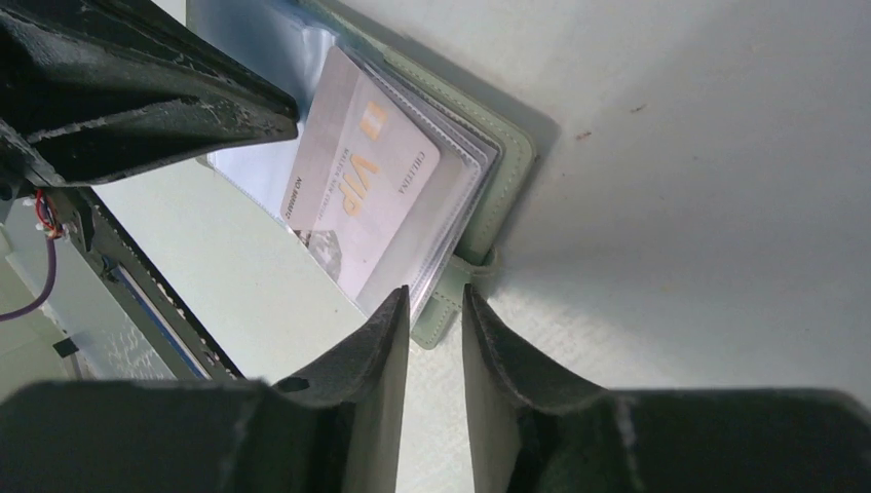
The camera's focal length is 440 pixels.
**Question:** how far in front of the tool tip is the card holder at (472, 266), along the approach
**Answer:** 0.6 centimetres

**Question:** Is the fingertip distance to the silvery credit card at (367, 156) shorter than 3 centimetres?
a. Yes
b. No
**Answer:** b.

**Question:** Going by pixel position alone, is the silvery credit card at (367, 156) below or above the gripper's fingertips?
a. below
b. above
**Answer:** b.

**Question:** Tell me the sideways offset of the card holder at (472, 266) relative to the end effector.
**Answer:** 1.3 centimetres right

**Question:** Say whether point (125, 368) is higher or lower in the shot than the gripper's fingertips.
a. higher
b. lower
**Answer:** b.

